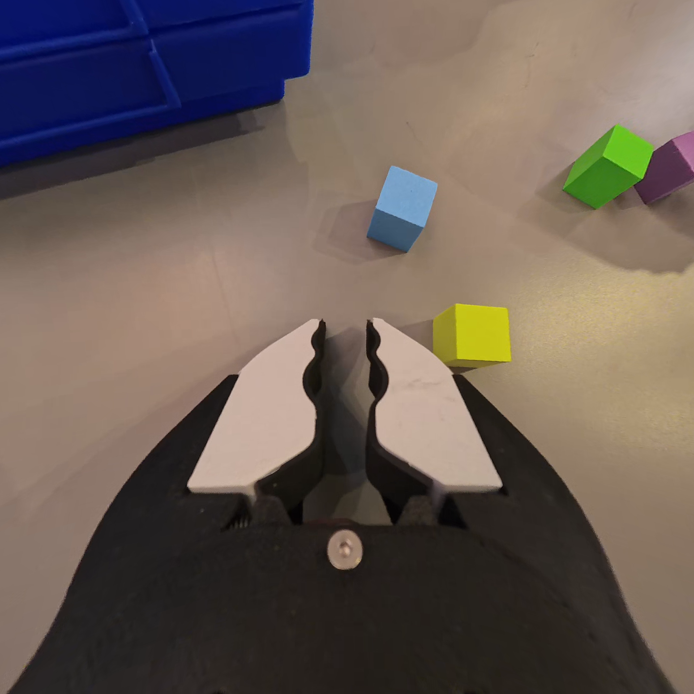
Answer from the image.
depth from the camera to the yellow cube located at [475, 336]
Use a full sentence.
The distance from the camera to the yellow cube located at [475, 336] is 12.9 cm.

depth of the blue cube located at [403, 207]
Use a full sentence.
From where the picture was taken, the blue cube located at [403, 207] is about 13.5 cm away.

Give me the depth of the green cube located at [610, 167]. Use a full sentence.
The distance from the camera to the green cube located at [610, 167] is 15.8 cm.

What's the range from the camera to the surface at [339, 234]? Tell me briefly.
The surface at [339, 234] sits 15.7 cm from the camera.

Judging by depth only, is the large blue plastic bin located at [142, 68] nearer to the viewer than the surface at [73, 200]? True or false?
true

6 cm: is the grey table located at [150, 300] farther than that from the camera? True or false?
true

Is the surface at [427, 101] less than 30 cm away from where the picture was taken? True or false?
true

